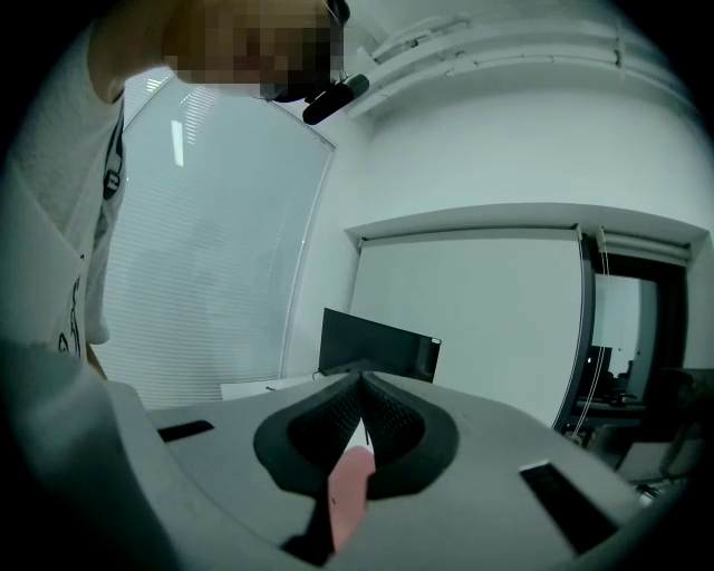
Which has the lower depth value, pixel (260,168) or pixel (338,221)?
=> pixel (260,168)
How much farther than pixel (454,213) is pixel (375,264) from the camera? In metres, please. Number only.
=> 0.415
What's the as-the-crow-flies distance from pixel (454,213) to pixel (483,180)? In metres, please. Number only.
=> 0.235
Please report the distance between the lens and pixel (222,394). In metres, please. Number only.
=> 0.680
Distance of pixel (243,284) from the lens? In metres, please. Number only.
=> 0.816
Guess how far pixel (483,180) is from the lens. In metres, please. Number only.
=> 0.638
